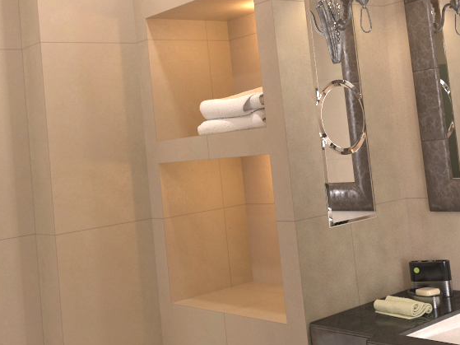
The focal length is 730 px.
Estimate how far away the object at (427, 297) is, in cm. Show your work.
Edges: (408, 296), (441, 298)
Physical size ≈ 9.5 cm
Size in the image = √((441 - 408)² + (298 - 296)²) = 33 px
Depth = focal length · physical size / size in the image = 730 · 9.5 / 33 = 210.2 cm
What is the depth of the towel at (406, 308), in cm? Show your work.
Edges: (373, 302), (430, 312)
Physical size ≈ 16.1 cm
Size in the image = √((430 - 373)² + (312 - 302)²) = 58 px
Depth = focal length · physical size / size in the image = 730 · 16.1 / 58 = 202.6 cm
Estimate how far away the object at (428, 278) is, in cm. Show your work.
Edges: (410, 277), (451, 277)
Physical size ≈ 12.4 cm
Size in the image = 451 - 410 = 41 px
Depth = focal length · physical size / size in the image = 730 · 12.4 / 41 = 220.8 cm
